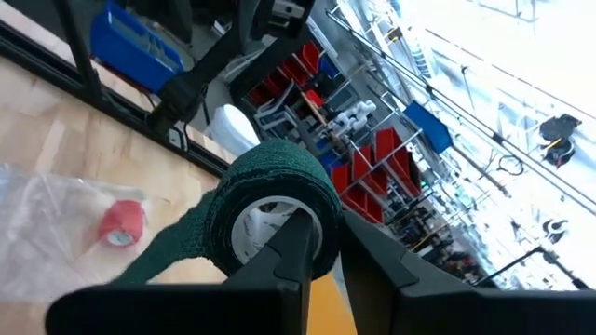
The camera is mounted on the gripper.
**Depth of the point at [519, 77] minus depth of the red roll at [121, 223]? Use a full sentence.**
Subtracting the depth of the red roll at [121, 223] from that of the point at [519, 77] gives 303.3cm.

**Estimate how far from the lens the point at [171, 108] is. Use a full sentence.**
The point at [171, 108] has a depth from the camera of 66.1cm.

**Tell me the distance from the viewpoint to the point at [269, 101]. Use a full sentence.**
The picture puts the point at [269, 101] at a depth of 413.8cm.

**Less than 14cm from the camera: is that where the point at [232, 250] is? Answer yes or no.**
Yes

**Which object lies further away from the lens, the point at [50, 119] or the point at [60, 187]? Use a full sentence.**
Looking at the point at [50, 119] and the point at [60, 187], the one further back is the point at [50, 119].

**Measure how far the point at [519, 77] and the red roll at [121, 223] are from each other. Use a full sentence.**
The real-world distance between the point at [519, 77] and the red roll at [121, 223] is approximately 427.8cm.

**What's the 3D distance the point at [367, 93] to the point at [50, 119]? Use a full sentence.**
The point at [367, 93] and the point at [50, 119] sit about 524.5cm from each other.

**Let me know the depth of the point at [367, 93]. Answer in a sentence.**
The distance from the camera to the point at [367, 93] comes out to 531.4cm.

